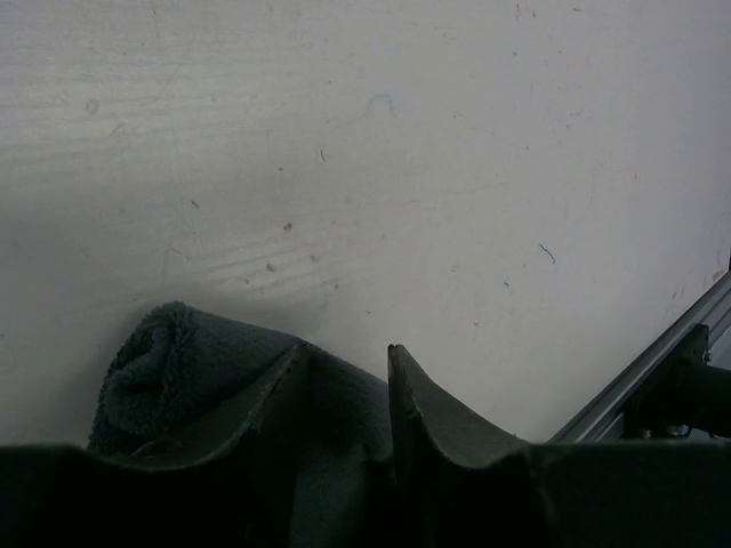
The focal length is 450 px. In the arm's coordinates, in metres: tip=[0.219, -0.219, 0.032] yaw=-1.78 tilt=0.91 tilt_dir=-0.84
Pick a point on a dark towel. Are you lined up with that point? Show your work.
Dark towel: pixel (171, 371)
Spot straight below the gripper: (307, 333)
Gap right in the picture ≈ -0.054 m
Gap up in the picture ≈ 0.002 m
Picture right, in the arm's axes = (cos(yaw), sin(yaw)) = (cos(-1.78), sin(-1.78)) = (-0.208, -0.978)
Picture up, in the arm's axes = (-sin(yaw), cos(yaw)) = (0.978, -0.208)
Move = gap right × picture right + gap up × picture up = -0.054 × (-0.208, -0.978) + 0.002 × (0.978, -0.208) = (0.013, 0.052) m
New position = tip + move = (0.219, -0.219) + (0.013, 0.052) = (0.232, -0.167) m
Distance to move = √(0.013² + 0.052²) = 0.054 m
Lined up (within 0.02 m)? 0.054 ≥ 0.02, so no
